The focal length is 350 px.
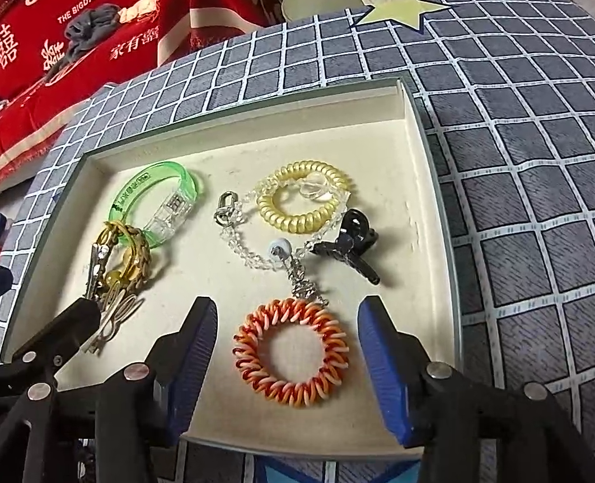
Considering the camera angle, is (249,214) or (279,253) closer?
(279,253)

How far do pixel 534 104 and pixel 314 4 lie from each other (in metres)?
0.506

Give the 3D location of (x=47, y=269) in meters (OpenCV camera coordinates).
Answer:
(-0.208, 0.027, 0.233)

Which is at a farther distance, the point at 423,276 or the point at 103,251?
the point at 103,251

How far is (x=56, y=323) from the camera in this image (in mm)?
123

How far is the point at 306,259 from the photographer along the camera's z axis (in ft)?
0.619

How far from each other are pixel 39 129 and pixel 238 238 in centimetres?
137.3

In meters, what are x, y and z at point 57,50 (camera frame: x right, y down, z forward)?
(-1.211, -0.951, 1.225)

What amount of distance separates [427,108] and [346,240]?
0.132 metres

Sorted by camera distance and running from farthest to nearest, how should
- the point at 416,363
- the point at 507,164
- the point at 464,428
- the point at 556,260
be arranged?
the point at 507,164 → the point at 556,260 → the point at 416,363 → the point at 464,428

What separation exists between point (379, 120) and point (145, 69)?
937 millimetres

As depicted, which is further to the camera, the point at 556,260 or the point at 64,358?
the point at 556,260

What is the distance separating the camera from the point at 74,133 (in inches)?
15.54

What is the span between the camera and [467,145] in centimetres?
19.9

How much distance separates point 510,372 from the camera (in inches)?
5.09

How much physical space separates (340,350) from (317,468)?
59mm

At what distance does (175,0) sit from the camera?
696 millimetres

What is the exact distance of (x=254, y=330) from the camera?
0.165m

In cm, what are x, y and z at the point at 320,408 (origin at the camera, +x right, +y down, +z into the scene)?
(1.1, 7.8, 14.7)

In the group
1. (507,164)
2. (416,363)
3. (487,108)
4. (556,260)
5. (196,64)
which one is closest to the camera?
(416,363)

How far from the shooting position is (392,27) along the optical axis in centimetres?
30.0

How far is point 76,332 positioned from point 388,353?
13.2 centimetres

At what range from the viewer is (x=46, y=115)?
101.1 centimetres
